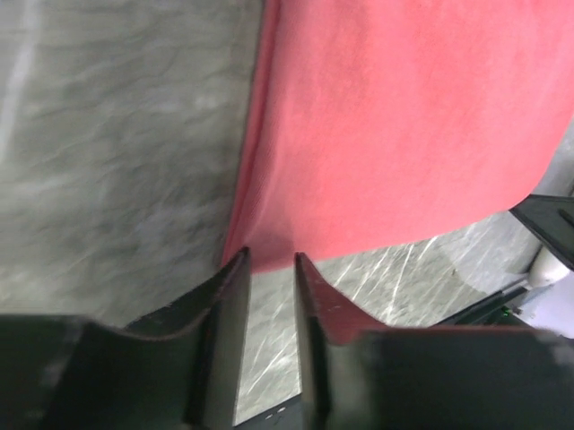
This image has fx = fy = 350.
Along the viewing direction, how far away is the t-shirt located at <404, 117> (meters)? 0.154 m.
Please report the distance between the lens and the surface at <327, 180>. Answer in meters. 0.151 m.
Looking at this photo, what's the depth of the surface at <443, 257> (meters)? 0.292 m.
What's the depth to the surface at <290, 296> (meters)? 0.194 m.
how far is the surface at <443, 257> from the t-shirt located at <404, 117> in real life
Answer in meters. 0.177 m.
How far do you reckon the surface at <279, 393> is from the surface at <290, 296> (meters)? 0.094 m.
